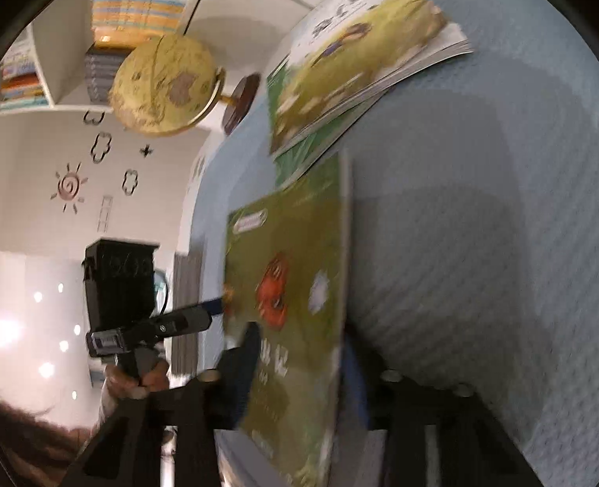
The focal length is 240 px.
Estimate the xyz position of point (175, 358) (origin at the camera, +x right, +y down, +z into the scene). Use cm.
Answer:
(-21.8, 19.6, 35.0)

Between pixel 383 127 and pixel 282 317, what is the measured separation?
0.119 metres

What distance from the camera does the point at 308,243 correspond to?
129 mm

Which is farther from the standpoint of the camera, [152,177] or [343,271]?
[152,177]

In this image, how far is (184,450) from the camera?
3.9 cm

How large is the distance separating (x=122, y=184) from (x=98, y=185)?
193mm

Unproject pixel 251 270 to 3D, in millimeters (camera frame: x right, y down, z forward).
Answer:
(-36, 20, 179)

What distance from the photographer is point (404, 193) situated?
97 millimetres

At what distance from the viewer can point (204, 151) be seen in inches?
26.91

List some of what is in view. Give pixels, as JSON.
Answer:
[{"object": "globe", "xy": [165, 63]}]

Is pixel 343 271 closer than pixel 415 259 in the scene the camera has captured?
No

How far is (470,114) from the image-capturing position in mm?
71

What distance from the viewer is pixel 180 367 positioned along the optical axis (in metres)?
0.353

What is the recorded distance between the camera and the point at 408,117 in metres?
0.098

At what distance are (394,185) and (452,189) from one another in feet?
0.095

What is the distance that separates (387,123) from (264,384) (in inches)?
7.05

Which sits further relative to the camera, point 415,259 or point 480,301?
point 415,259

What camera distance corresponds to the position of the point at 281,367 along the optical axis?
5.12 inches
